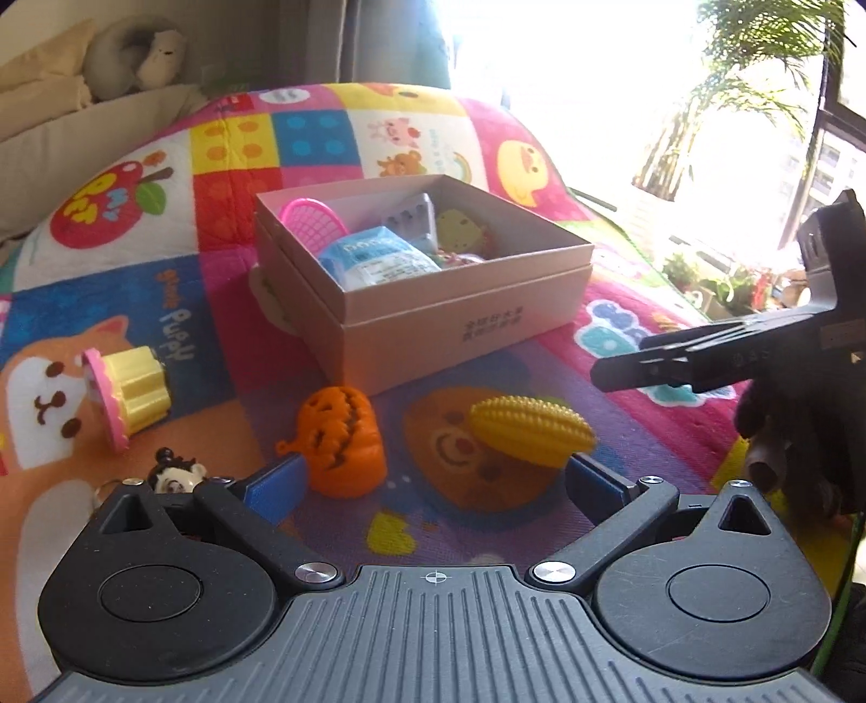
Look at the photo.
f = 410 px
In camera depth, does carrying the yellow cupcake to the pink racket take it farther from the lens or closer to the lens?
Farther
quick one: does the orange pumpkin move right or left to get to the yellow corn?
Right
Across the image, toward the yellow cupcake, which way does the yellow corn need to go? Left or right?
Left
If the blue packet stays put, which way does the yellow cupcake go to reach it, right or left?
Right
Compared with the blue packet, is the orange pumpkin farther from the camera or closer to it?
Closer
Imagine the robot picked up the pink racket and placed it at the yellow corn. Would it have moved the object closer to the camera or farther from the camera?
Closer
